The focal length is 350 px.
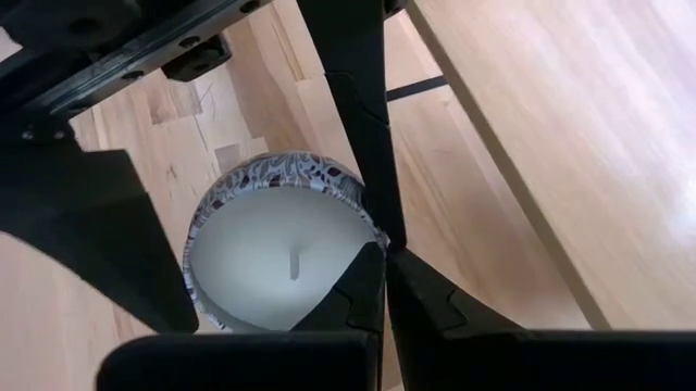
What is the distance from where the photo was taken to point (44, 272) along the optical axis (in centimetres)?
25.9

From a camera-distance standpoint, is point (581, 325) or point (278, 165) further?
point (581, 325)

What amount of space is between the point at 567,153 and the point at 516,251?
0.520 feet

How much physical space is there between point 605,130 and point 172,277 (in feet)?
0.680

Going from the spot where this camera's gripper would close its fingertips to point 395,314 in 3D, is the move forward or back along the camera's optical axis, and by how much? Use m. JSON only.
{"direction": "back", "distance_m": 0.021}

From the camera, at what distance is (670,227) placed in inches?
6.32

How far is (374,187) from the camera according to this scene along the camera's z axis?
0.098 meters

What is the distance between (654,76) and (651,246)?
10.2 centimetres

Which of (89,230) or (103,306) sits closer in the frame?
(89,230)

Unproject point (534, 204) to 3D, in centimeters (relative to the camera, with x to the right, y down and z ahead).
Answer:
(8.2, 0.4, 16.1)

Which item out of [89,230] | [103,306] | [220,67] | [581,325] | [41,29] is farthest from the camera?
[220,67]

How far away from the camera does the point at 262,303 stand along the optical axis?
119mm

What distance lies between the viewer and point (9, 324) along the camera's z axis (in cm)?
24.4

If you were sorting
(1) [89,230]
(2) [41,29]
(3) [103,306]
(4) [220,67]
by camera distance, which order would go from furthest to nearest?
(4) [220,67] → (3) [103,306] → (1) [89,230] → (2) [41,29]

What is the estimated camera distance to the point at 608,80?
0.190m

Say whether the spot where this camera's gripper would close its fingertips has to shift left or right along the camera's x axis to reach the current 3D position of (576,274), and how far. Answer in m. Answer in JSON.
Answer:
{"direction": "right", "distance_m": 0.084}

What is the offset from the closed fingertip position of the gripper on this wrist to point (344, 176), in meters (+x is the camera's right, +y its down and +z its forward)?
(-0.014, -0.024, -0.002)

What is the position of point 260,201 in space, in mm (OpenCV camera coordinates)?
(-29, 2, 107)

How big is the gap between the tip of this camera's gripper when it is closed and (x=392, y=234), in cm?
1.0

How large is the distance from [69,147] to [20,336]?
21.8cm

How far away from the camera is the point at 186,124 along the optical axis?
12.44 inches

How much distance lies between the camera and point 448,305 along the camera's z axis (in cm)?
6.6

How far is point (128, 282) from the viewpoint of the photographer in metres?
0.107

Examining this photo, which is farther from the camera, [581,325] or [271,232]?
[581,325]

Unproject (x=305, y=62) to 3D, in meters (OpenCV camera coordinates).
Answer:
(-0.051, -0.134, 0.357)

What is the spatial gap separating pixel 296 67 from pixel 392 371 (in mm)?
288

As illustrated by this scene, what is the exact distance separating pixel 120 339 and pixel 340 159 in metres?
0.218
